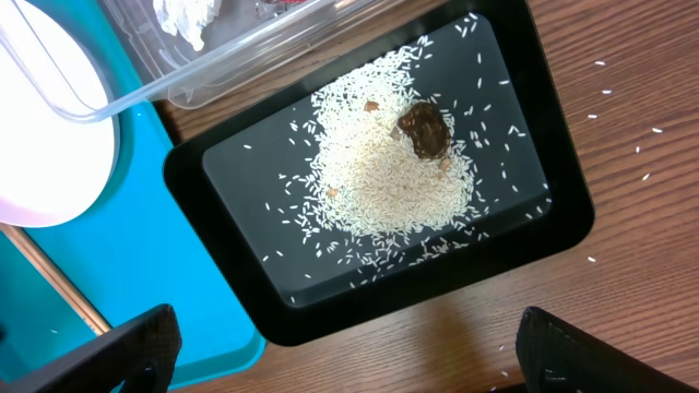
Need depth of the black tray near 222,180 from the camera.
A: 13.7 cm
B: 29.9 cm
B
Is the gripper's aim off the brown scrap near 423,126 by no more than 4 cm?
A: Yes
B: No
B
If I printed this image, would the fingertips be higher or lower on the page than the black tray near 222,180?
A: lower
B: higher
A
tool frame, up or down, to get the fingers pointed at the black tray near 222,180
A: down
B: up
A
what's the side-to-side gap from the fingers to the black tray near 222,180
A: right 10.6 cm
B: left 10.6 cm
B
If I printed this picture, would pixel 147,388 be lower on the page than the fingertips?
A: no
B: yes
B
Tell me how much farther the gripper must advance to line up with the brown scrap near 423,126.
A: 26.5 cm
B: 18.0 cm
B
